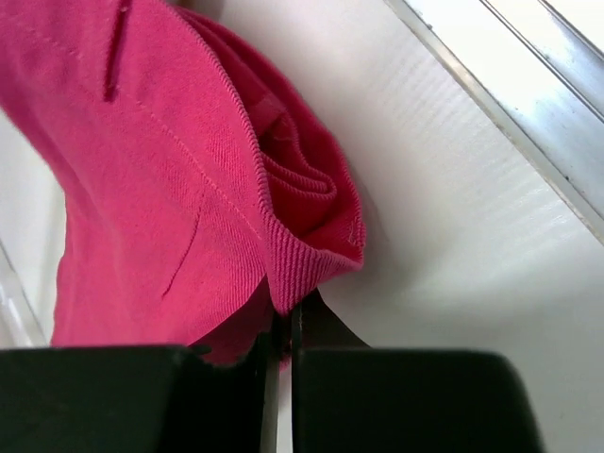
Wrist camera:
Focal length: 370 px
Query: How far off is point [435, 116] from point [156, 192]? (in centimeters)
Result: That's roughly 13.4 centimeters.
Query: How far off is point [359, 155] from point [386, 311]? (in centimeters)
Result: That's roughly 6.3 centimeters.
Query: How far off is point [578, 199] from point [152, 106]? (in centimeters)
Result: That's roughly 15.9 centimeters.
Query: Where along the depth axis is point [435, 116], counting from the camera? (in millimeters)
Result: Somewhere near 119 millimeters.
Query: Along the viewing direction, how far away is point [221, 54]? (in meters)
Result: Point [221, 54] sits about 0.139 meters away.
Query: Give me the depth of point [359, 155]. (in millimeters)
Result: Estimated at 140 millimeters.
